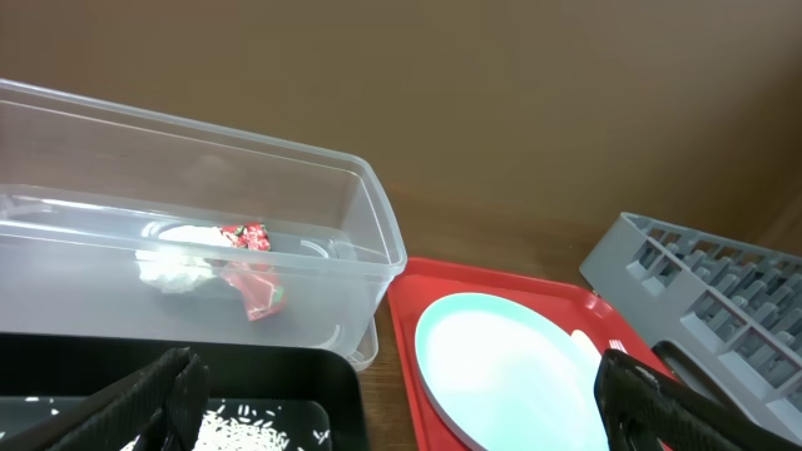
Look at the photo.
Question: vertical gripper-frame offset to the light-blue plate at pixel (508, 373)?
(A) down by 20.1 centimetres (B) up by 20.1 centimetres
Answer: (A) down by 20.1 centimetres

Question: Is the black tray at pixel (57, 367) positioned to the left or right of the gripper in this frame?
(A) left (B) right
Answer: (A) left

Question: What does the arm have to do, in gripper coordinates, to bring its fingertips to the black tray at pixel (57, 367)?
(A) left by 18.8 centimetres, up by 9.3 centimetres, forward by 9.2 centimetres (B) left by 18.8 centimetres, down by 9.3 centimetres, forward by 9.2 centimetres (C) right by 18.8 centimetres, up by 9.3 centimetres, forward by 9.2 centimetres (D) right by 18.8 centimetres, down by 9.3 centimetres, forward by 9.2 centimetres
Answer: (B) left by 18.8 centimetres, down by 9.3 centimetres, forward by 9.2 centimetres

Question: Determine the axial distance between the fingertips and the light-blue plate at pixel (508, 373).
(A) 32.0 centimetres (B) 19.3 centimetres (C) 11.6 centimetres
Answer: (B) 19.3 centimetres

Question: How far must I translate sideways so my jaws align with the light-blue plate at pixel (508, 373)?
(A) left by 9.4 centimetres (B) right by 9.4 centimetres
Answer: (B) right by 9.4 centimetres

